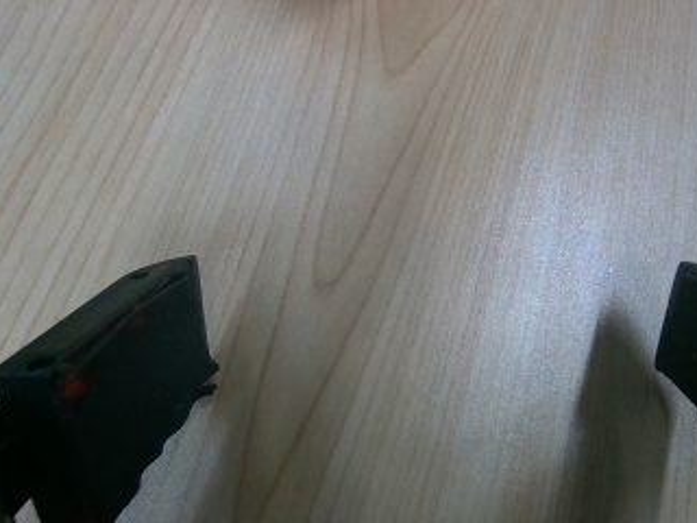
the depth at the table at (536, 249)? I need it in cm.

10.4 cm

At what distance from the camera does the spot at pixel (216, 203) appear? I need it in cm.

11.4 cm

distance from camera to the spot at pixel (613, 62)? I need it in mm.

118 mm

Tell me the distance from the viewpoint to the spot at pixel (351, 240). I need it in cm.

10.8 cm

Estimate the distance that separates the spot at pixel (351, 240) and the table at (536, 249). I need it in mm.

42 mm

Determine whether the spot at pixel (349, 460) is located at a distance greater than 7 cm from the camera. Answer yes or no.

Yes

